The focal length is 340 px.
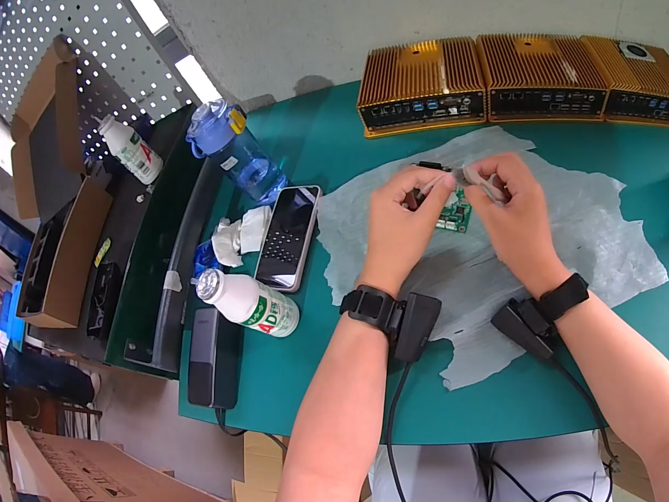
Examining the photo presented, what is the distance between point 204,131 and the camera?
0.39 meters

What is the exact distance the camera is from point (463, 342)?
0.32 metres

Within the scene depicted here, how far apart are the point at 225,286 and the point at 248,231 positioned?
19.9cm

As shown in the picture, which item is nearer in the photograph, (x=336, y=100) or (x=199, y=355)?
(x=199, y=355)

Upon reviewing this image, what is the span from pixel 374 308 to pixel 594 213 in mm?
282

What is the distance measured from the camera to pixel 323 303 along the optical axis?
1.321ft

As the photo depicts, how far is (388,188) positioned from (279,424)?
310 mm

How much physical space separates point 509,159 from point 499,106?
18.0cm

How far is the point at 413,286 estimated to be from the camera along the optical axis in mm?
368

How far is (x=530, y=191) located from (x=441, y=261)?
0.449 ft

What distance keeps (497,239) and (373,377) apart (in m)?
0.18

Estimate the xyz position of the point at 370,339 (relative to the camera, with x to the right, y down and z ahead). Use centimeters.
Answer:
(3.3, 8.5, 31.6)

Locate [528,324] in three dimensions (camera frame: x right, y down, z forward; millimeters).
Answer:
(176, 67, 266)

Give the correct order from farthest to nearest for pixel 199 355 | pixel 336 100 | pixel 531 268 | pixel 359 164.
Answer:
pixel 336 100
pixel 359 164
pixel 199 355
pixel 531 268

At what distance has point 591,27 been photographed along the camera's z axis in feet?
1.16

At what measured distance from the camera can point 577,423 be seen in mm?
234

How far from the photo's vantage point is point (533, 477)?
360 millimetres

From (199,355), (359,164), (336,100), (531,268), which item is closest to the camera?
(531,268)

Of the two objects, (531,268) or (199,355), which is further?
(199,355)

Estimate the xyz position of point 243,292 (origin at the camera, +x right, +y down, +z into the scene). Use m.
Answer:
(-0.093, 0.038, 0.327)

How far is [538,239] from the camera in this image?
26.7 cm

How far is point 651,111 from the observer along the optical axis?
30.6 centimetres
